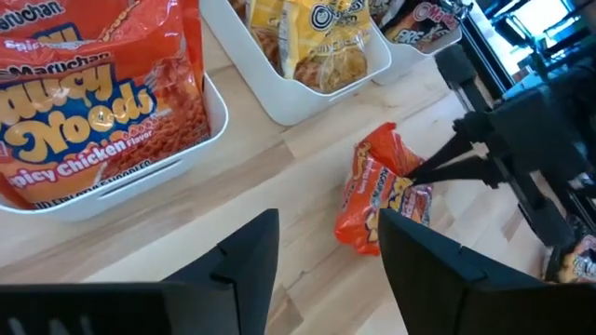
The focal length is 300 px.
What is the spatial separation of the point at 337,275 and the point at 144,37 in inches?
10.39

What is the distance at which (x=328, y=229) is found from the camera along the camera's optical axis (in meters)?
0.324

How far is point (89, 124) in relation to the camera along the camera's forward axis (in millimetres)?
170

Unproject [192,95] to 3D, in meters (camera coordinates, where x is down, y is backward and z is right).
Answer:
(-0.054, -0.216, -0.078)

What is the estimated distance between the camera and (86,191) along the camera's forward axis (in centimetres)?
18.5

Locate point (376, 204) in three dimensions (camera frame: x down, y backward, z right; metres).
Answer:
(0.030, -0.270, 0.068)

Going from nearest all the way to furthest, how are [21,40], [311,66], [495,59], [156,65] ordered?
[21,40]
[156,65]
[311,66]
[495,59]

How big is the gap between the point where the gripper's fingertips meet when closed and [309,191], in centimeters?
22.0

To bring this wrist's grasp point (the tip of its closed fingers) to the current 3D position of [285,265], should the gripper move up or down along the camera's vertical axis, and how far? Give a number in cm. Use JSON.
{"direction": "down", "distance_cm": 7.2}

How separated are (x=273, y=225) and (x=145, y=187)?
0.187 metres

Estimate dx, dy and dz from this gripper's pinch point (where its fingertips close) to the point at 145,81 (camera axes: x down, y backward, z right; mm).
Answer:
(-73, -73, -104)

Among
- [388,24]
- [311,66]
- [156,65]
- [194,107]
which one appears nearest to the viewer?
[156,65]

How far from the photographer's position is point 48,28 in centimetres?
17.5

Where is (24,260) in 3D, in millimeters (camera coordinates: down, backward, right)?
(61, -203, -188)

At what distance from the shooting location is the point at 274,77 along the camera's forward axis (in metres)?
0.286

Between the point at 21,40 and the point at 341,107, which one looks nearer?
the point at 21,40

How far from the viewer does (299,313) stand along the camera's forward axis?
10.99 inches

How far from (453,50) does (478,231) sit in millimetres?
302

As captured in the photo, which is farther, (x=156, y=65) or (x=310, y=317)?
(x=310, y=317)

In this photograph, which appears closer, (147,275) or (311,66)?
(147,275)

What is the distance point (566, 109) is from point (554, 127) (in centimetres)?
3.0

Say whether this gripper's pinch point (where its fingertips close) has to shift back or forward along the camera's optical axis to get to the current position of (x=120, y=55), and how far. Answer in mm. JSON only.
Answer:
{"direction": "forward", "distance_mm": 51}

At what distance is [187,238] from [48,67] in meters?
0.160

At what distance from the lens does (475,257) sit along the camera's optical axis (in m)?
0.069

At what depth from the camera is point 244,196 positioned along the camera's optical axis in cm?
29.2

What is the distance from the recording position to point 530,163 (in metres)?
0.214
